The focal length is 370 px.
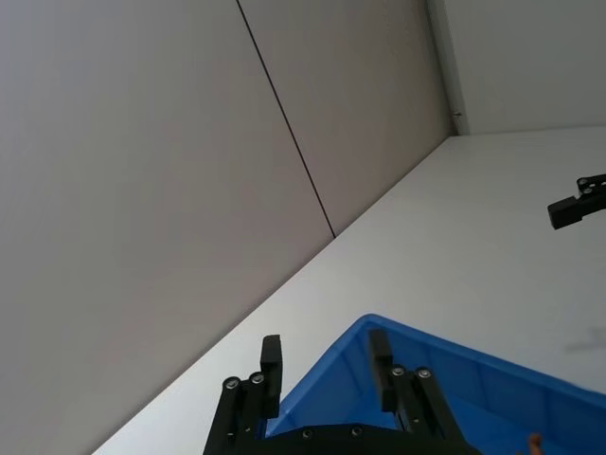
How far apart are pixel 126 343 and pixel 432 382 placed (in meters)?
0.433

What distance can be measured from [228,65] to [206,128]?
0.096 metres

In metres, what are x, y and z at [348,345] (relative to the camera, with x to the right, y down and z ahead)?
(0.043, 0.119, 0.358)

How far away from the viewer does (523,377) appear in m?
0.265

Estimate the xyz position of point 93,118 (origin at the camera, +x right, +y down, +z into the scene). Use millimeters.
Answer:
(-242, -118, 424)

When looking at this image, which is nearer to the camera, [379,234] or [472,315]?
[472,315]

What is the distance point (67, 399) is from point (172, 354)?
0.127 m

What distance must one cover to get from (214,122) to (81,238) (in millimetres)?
224

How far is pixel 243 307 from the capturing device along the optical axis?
0.580 meters

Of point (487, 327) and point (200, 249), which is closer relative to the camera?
point (487, 327)

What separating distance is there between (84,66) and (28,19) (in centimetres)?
6.0

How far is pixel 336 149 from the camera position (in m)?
0.672

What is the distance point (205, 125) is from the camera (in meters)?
0.511

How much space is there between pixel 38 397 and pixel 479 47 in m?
0.909

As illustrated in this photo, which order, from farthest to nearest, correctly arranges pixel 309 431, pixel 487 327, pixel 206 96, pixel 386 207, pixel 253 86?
pixel 386 207 → pixel 253 86 → pixel 206 96 → pixel 487 327 → pixel 309 431

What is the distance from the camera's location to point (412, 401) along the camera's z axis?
0.479 feet

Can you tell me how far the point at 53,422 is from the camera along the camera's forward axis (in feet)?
1.401

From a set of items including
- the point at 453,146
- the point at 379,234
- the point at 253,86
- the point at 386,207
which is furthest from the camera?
the point at 453,146

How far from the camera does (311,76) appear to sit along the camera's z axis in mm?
617

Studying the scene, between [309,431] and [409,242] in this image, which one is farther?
[409,242]

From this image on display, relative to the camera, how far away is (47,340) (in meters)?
0.416

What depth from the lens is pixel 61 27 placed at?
0.397 meters

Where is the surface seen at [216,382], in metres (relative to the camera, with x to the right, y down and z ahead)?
(-0.114, 0.207, 0.479)
